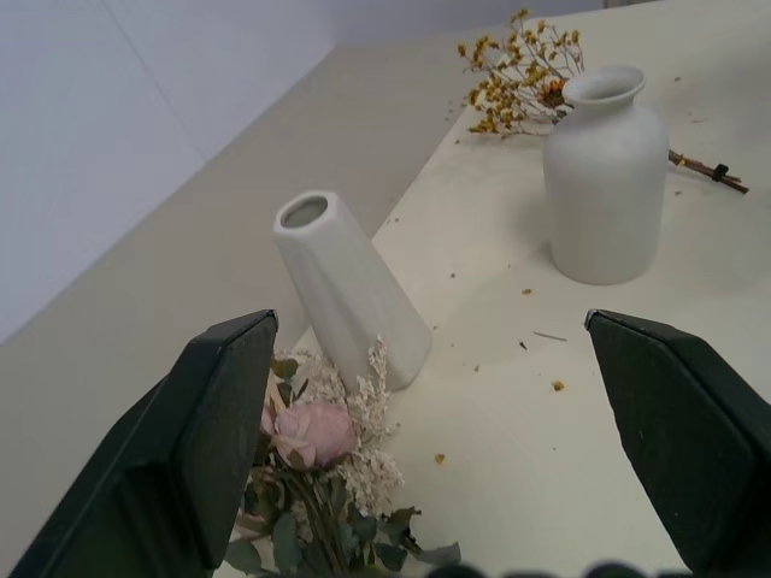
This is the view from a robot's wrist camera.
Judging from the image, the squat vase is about 0.147m long.
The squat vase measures 0.072m across.
